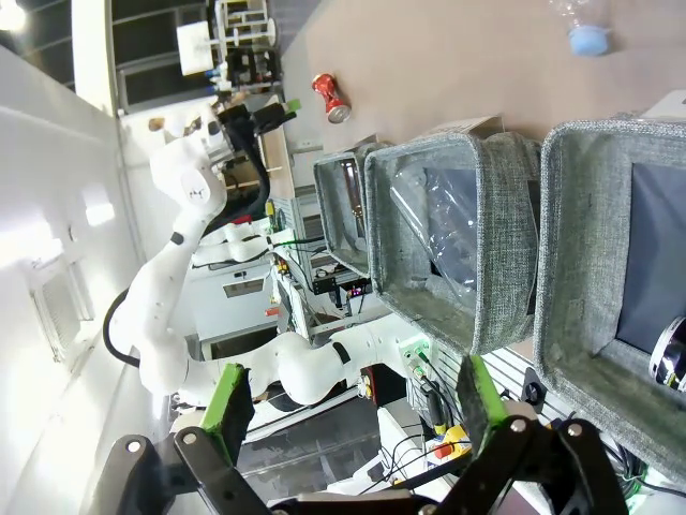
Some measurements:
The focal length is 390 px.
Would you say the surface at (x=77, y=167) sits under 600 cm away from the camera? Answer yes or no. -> Yes
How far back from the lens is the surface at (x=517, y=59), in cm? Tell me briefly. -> The camera sees the surface at (x=517, y=59) at a depth of 33.6 cm.
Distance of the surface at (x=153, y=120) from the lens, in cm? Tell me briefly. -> Measured from the camera, the surface at (x=153, y=120) is 472.3 cm away.
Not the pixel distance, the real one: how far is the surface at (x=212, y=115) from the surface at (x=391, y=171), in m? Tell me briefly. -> The real-world distance between the surface at (x=212, y=115) and the surface at (x=391, y=171) is approximately 0.401 m.
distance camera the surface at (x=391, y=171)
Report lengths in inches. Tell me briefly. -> The z-distance from the camera to the surface at (x=391, y=171) is 22.7 in.
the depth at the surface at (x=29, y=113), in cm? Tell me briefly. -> The distance from the camera to the surface at (x=29, y=113) is 230.3 cm.
